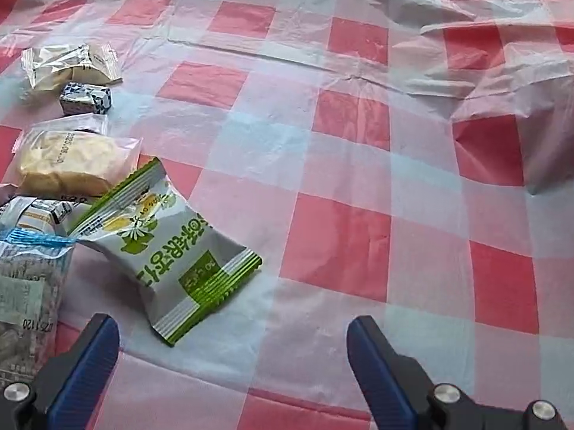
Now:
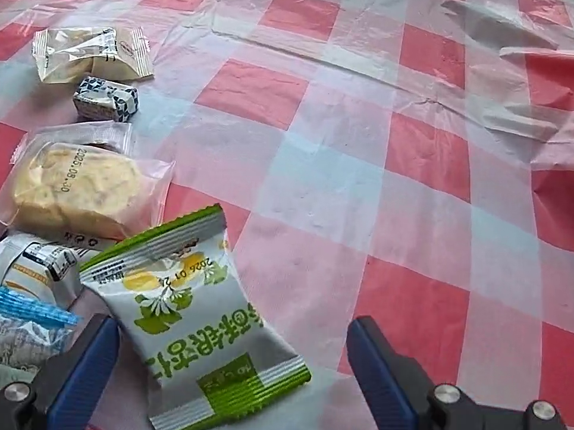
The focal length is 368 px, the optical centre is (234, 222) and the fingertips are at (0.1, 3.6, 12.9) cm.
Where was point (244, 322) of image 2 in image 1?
[198, 227]
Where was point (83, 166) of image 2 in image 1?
[73, 144]
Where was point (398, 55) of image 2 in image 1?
[326, 43]
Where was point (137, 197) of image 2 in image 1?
[116, 161]
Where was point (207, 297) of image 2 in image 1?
[167, 216]
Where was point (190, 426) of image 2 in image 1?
[183, 324]
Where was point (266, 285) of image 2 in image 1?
[216, 217]
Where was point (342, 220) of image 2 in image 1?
[276, 169]
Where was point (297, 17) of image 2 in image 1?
[239, 21]
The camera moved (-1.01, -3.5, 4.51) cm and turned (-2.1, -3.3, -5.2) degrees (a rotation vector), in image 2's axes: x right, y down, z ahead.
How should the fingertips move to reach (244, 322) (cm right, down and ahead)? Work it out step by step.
In image 1: (198, 227)
Lens distortion: small
With the camera's turn undone = (198, 227) rotated by (2.1, 3.3, 5.2) degrees = (220, 211)
Shift in y = 211 - 322 = -111 px
Pixels from centre = 211 - 222 = -11 px
Depth = (focal length * move down - pixels from centre * move ahead) / shift = (368 * (-3.5) - (-11) * 4.51) / (-111) = (-1288 - (-49.61)) / (-111) = -1238.39 / (-111) = 11.2 cm
Right of the camera = (x - centre x) * depth / focal length = (244 - 234) * 11.2 / 368 = 0.3 cm
Down from the camera = (y - centre y) * depth / focal length = (322 - 222) * 11.2 / 368 = 3.0 cm
Offset = (right, down, depth) - fingertips = (0.3, 3.0, 11.2) - (0.1, 3.6, 12.9) = (0.2, -0.6, -1.7) cm
Between the fingers? yes
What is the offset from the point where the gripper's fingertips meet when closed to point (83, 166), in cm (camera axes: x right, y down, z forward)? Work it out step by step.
In image 1: (73, 144)
Lens distortion: too large to triangulate
Estimated depth ≈ 15.1 cm
Right of the camera ≈ -6.6 cm
Down from the camera ≈ -2.4 cm
Offset = (right, down, depth) - fingertips = (-6.6, -2.4, 15.1) - (0.1, 3.6, 12.9) = (-6.7, -6.0, 2.2) cm
Between the fingers? no
